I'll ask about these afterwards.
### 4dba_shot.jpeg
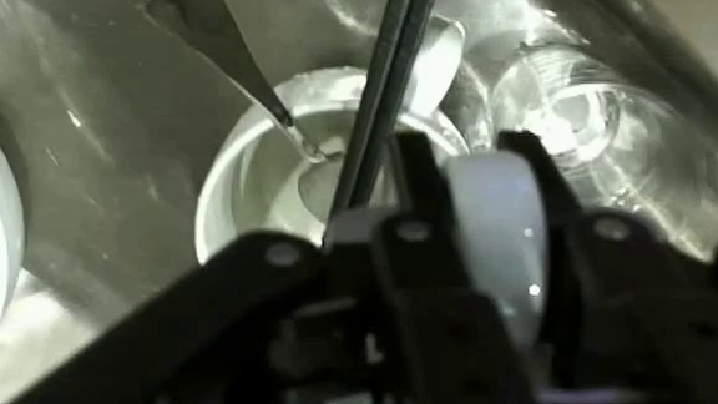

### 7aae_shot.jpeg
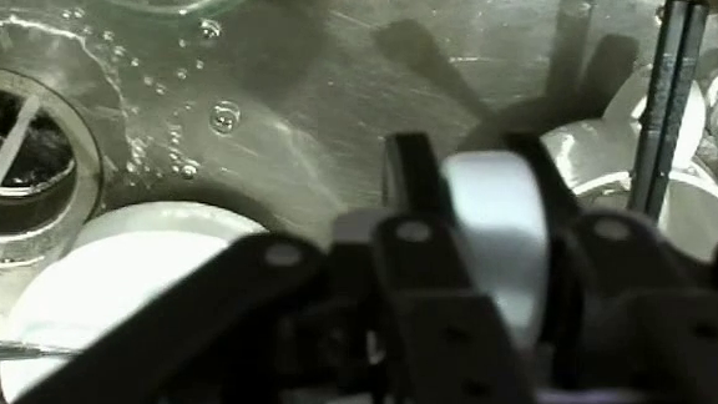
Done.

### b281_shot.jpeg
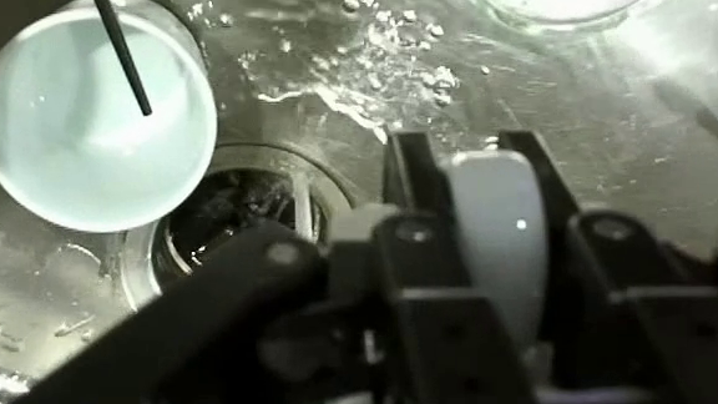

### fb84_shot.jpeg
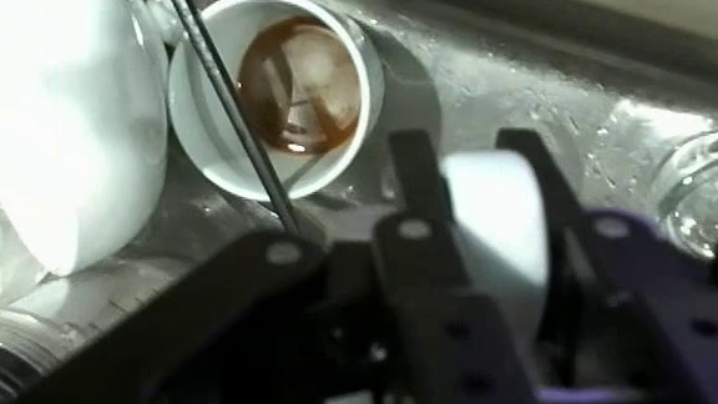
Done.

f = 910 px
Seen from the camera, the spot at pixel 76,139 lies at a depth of 12.9 inches.
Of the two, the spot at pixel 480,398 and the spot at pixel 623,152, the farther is the spot at pixel 623,152.
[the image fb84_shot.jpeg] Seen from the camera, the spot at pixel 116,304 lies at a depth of 14.1 inches.
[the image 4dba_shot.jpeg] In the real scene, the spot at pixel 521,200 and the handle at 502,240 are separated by 0.3 inches, point to point.
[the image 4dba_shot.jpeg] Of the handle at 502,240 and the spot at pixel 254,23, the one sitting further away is the spot at pixel 254,23.
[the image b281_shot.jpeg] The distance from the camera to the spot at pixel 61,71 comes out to 14.6 inches.
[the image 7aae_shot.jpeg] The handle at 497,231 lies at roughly 5.6 inches from the camera.
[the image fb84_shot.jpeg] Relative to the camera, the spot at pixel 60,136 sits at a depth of 12.8 inches.
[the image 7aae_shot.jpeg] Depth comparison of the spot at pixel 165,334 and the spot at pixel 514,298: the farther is the spot at pixel 514,298.
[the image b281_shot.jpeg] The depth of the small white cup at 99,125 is 15.5 inches.
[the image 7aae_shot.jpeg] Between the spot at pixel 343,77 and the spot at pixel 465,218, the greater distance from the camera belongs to the spot at pixel 343,77.
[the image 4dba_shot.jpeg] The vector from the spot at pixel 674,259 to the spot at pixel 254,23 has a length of 11.4 inches.
